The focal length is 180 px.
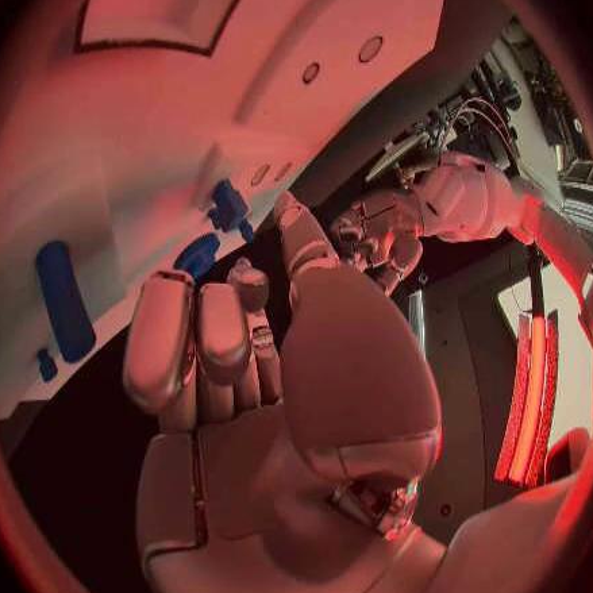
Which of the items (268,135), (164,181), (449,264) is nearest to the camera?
(164,181)

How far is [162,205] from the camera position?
91 mm

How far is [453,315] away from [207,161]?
262.0 cm

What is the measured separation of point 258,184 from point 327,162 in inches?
6.71

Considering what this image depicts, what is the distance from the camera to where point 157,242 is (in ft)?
0.384

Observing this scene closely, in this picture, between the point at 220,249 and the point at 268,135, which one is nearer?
the point at 268,135

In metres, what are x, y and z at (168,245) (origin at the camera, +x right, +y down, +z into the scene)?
(-0.113, -0.036, 0.135)

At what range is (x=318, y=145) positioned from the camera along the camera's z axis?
183mm

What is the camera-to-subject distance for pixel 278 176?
0.583 feet

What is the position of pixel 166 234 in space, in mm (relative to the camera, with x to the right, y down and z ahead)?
(-103, -40, 120)

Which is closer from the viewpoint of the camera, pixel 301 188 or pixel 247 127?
pixel 247 127

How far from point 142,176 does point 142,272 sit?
9.8cm

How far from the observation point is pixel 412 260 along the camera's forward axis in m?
0.192

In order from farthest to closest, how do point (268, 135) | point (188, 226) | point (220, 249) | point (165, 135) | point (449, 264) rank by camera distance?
point (449, 264) → point (220, 249) → point (188, 226) → point (268, 135) → point (165, 135)

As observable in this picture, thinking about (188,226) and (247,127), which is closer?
(247,127)

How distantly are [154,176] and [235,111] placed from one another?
0.166 ft

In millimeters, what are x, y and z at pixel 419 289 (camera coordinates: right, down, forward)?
(1888, -84, 2443)

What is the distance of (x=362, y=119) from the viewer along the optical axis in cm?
18.8

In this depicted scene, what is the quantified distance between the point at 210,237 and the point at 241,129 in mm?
119

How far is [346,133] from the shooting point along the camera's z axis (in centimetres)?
20.1

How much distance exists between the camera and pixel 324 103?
0.111 m

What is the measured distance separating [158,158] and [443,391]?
7.656 ft

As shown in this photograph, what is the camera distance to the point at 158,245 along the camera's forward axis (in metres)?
0.121
